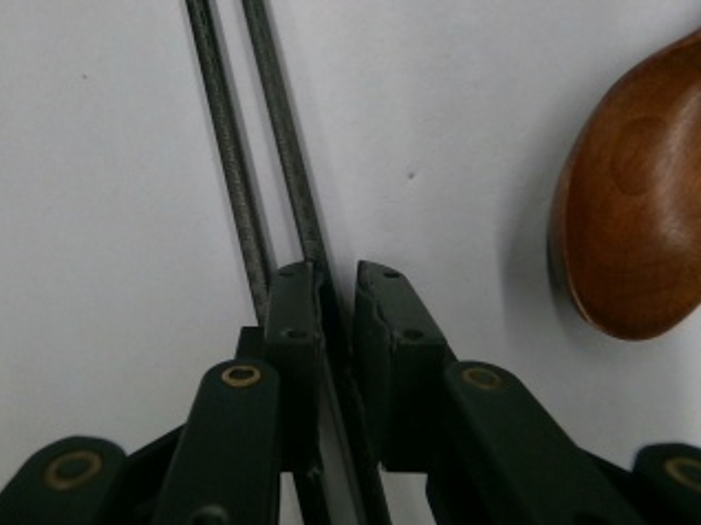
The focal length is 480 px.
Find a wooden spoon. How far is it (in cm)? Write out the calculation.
Position in the image: (655, 193)
Edge pixels: (652, 56), (652, 336)
Apparent size = 336 - 56 = 280 px
True size ~ 5.7 cm
Distance from the camera = focal length * true size / apparent size = 480 * 5.7 / 280 = 9.8 cm
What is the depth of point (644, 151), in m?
0.101
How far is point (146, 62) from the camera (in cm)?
10.4
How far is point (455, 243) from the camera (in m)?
0.108
